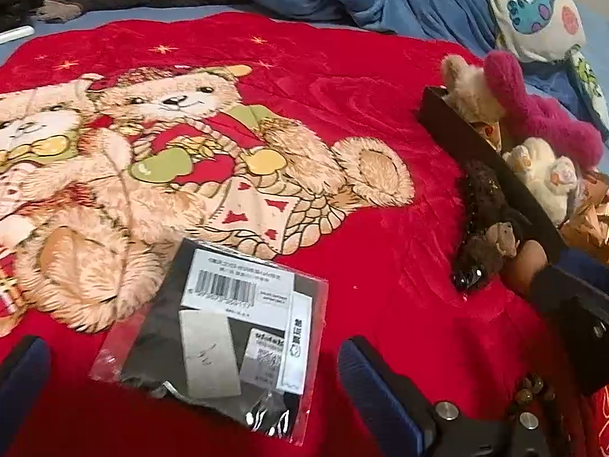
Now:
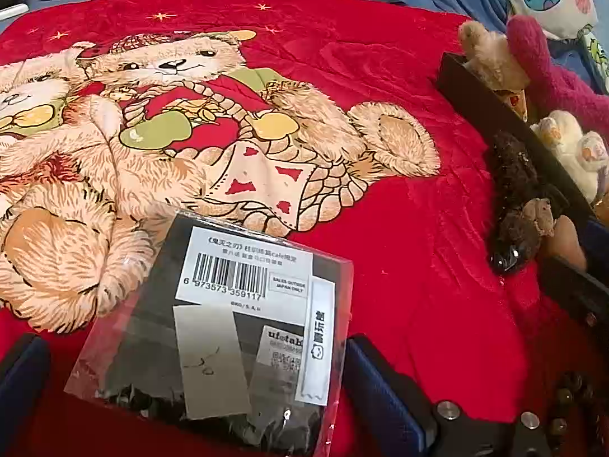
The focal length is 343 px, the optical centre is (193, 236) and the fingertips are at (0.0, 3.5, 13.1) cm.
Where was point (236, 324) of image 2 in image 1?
[229, 326]
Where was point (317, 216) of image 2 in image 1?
[299, 242]
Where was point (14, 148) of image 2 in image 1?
[34, 175]
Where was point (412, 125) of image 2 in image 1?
[390, 158]
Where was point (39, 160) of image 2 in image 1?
[59, 188]
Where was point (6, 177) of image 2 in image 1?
[29, 202]
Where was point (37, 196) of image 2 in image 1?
[60, 219]
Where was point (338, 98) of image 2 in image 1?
[324, 134]
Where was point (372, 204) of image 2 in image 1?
[348, 232]
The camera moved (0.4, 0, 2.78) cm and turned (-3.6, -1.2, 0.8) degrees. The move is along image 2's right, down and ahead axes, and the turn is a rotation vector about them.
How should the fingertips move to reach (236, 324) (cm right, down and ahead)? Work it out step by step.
Match in image 1: (229, 326)
Lens distortion: small
Corrected for the turn = (229, 326) rotated by (3.6, 1.2, -0.8) degrees = (237, 303)
Disparity in y = 303 - 324 = -21 px
Pixels from centre = 303 - 236 = 67 px
Depth = (focal length * move down - pixels from centre * move ahead) / disparity = (343 * 0 - 67 * 2.78) / (-21) = (0 - 186.26) / (-21) = -186.26 / (-21) = 8.9 cm
Right of the camera = (x - centre x) * depth / focal length = (236 - 193) * 8.9 / 343 = 1.1 cm
Down from the camera = (y - centre y) * depth / focal length = (324 - 236) * 8.9 / 343 = 2.3 cm
From the fingertips = (right, down, depth) - fingertips = (1.1, 2.3, 8.9) - (0.0, 3.5, 13.1) = (1.1, -1.2, -4.2) cm
Between the fingers? no
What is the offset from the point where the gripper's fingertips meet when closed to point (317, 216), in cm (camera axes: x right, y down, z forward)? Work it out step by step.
Match in image 1: (299, 242)
Lens distortion: too large to triangulate
Estimated depth ≈ 13.9 cm
Right of the camera ≈ 5.2 cm
Down from the camera ≈ -0.8 cm
From the fingertips = (right, down, depth) - fingertips = (5.2, -0.8, 13.9) - (0.0, 3.5, 13.1) = (5.2, -4.3, 0.8) cm
Between the fingers? no
